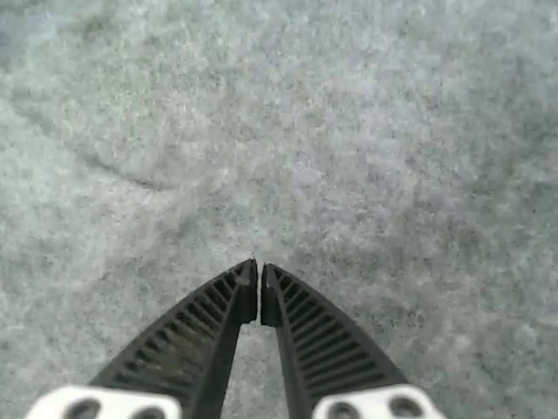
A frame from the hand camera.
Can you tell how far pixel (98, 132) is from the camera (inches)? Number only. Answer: 6.0
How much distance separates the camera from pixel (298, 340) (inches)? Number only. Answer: 3.8
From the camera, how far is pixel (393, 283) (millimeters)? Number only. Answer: 140
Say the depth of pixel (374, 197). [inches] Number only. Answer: 5.7
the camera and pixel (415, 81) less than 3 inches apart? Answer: no
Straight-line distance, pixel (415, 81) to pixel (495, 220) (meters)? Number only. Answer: 0.060
